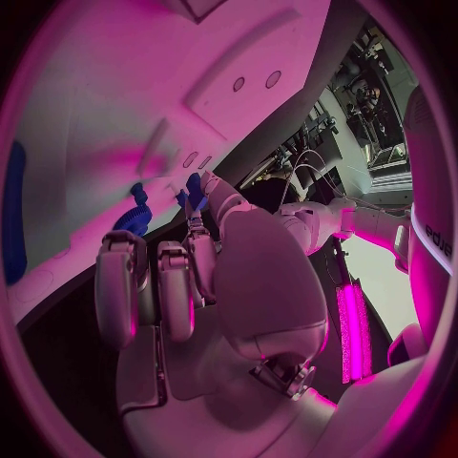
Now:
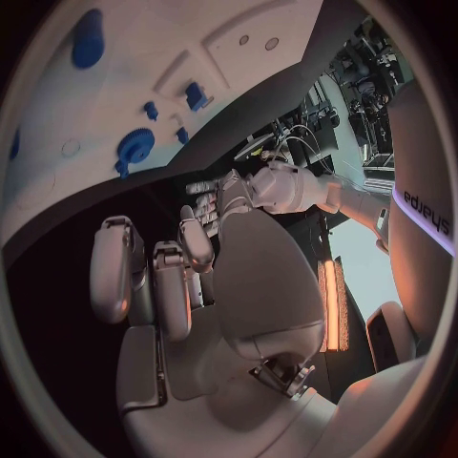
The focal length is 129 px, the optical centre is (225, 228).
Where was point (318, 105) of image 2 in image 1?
[317, 119]
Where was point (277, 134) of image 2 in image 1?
[280, 157]
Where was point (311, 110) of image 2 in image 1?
[311, 125]
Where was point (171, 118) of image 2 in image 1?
[165, 189]
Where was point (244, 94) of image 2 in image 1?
[245, 139]
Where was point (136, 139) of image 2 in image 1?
[131, 221]
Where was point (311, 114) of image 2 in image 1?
[311, 129]
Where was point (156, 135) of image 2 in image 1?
[152, 209]
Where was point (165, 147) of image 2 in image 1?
[166, 210]
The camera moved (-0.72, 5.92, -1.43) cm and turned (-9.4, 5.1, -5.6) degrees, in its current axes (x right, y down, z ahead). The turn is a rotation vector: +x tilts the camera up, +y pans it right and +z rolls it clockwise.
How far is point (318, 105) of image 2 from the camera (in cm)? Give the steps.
Match in image 1: (317, 119)
Lens distortion: too large to triangulate
Depth by eye ≈ 82.5 cm
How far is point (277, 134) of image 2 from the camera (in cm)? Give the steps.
Match in image 1: (280, 157)
Lens distortion: too large to triangulate
Depth by eye ≈ 115.8 cm
